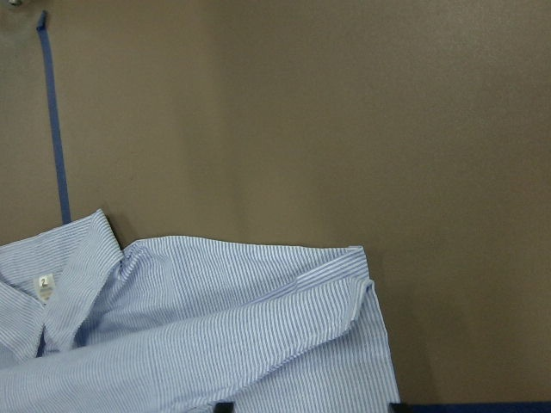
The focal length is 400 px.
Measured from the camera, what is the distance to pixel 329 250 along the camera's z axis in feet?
0.846

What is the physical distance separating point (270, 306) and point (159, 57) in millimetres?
209

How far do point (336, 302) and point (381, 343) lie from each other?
37 mm

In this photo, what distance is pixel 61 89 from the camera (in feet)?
1.133

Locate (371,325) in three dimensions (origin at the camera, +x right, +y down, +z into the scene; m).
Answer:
(0.057, 0.073, 0.241)

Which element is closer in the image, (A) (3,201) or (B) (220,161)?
(B) (220,161)

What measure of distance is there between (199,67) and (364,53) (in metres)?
0.122

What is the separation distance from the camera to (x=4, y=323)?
0.352 meters

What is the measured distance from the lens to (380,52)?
0.253 meters

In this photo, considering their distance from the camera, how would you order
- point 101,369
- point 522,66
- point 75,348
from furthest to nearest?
1. point 75,348
2. point 101,369
3. point 522,66

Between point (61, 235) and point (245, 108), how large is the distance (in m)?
0.190

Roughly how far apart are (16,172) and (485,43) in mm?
385

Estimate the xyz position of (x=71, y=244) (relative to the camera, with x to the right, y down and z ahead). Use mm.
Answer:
(-170, 33, 330)

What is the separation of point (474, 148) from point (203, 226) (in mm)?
186

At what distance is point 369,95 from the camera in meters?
0.254

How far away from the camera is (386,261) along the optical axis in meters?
0.246

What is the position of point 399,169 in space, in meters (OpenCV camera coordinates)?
(0.076, -0.022, 0.246)

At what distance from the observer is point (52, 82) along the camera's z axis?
35.0 cm

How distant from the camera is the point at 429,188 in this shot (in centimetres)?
23.9

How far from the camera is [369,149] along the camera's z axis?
0.253 m

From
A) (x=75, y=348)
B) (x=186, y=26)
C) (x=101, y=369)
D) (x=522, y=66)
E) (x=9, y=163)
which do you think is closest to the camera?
(x=522, y=66)

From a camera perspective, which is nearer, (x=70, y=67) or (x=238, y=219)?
(x=238, y=219)

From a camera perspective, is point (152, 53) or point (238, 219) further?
point (152, 53)
